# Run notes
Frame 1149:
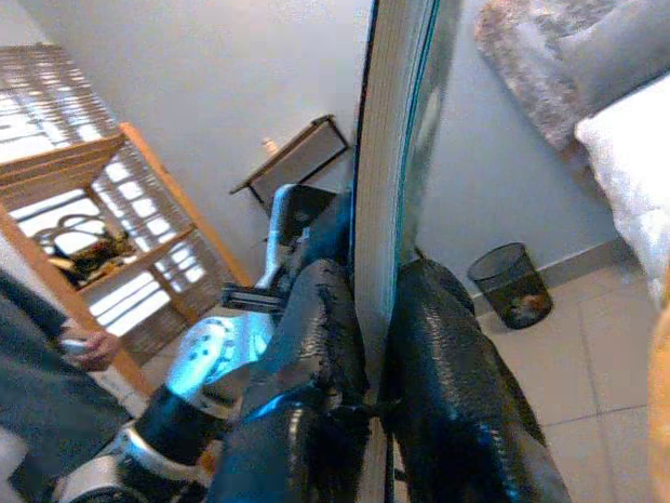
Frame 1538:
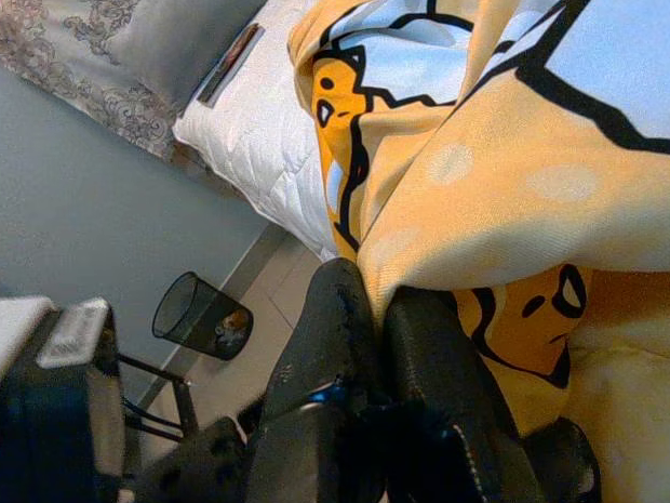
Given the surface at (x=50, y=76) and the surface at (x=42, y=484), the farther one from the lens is the surface at (x=50, y=76).
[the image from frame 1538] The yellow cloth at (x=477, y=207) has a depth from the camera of 7.3 cm.
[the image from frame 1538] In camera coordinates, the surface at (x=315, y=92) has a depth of 29.2 cm.
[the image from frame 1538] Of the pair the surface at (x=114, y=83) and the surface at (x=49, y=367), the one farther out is the surface at (x=114, y=83).
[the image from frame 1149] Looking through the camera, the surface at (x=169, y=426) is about 30.6 cm away.
